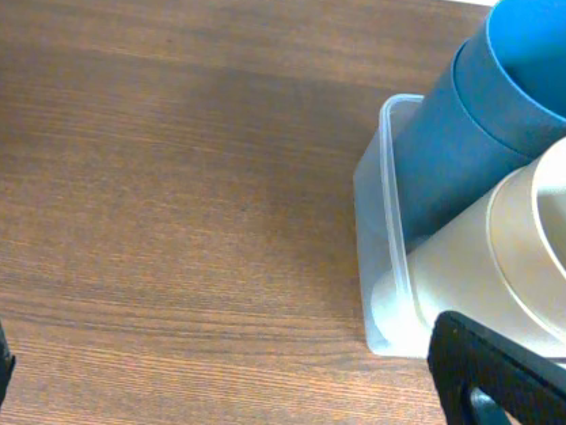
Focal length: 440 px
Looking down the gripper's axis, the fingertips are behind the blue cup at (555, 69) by 19.6 cm.
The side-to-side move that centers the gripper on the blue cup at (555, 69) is 20.1 cm right.
